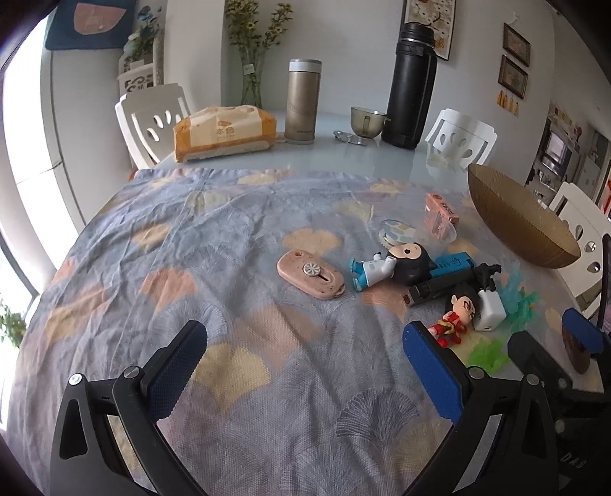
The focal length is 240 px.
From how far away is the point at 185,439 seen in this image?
0.302 ft

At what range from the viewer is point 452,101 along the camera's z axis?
80.2 centimetres

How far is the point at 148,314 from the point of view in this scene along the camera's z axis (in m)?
0.15

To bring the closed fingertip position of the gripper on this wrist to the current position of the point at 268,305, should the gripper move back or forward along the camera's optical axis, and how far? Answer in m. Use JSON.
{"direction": "forward", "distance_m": 0.042}

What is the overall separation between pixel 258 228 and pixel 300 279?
85mm

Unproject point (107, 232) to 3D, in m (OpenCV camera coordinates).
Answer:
(-0.238, -0.027, 0.212)

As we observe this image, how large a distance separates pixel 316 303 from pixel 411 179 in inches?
13.49

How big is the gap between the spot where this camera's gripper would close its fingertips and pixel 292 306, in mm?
45

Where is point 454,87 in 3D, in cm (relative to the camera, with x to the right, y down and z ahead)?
(74.4, -82.3, 74.7)

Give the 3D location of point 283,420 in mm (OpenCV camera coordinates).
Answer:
(-11, 97, 112)

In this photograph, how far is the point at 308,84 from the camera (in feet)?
1.28

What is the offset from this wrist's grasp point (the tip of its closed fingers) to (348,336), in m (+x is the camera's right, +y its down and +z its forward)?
(0.033, 0.023, 0.029)

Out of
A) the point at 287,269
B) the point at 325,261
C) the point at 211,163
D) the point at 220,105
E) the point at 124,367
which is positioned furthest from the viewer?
the point at 220,105

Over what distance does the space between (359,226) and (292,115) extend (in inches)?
13.25

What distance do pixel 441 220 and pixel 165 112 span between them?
78.6 cm

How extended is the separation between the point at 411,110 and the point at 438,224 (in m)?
0.44

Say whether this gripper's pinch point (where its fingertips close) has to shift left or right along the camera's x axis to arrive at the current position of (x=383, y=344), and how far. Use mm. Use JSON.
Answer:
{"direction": "right", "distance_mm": 59}

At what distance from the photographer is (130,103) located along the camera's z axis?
1.209ft

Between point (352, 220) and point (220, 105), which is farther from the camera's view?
point (220, 105)

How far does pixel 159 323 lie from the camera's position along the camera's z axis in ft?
0.48

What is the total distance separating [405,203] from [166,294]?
12.53 inches

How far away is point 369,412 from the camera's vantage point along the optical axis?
11.8cm

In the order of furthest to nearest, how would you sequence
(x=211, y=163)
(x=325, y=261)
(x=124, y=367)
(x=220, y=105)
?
(x=220, y=105)
(x=211, y=163)
(x=325, y=261)
(x=124, y=367)

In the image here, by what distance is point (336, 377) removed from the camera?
136 millimetres

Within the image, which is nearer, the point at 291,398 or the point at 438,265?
the point at 291,398

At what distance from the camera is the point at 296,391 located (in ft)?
0.42

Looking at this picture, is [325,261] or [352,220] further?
[352,220]
